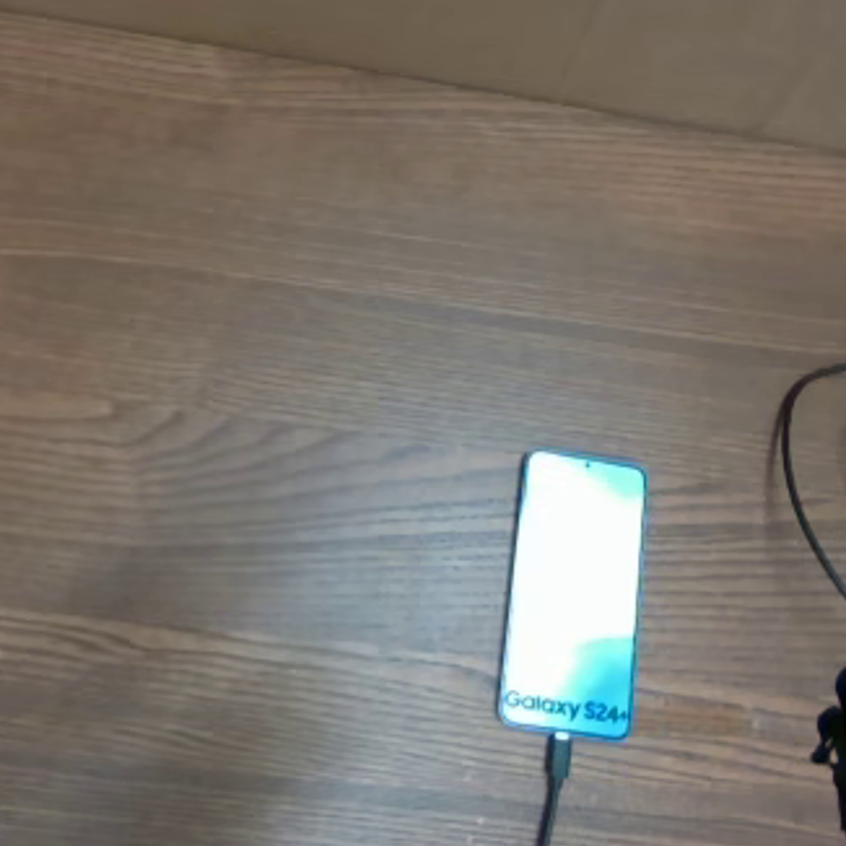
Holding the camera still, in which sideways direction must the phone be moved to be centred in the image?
left
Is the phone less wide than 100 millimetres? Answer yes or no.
yes
